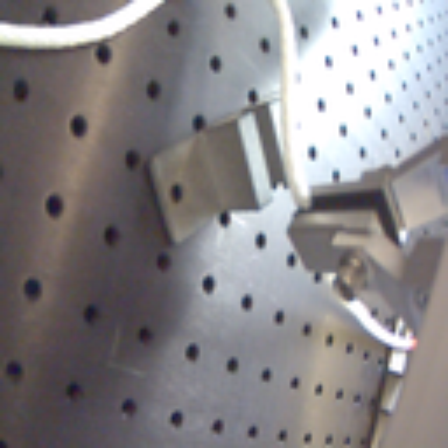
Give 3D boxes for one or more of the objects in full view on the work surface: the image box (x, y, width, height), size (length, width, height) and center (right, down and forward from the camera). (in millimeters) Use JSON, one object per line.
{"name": "metal bracket", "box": [147, 112, 126, 130], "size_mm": [40, 29, 29], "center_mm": [-5, -14, 151]}

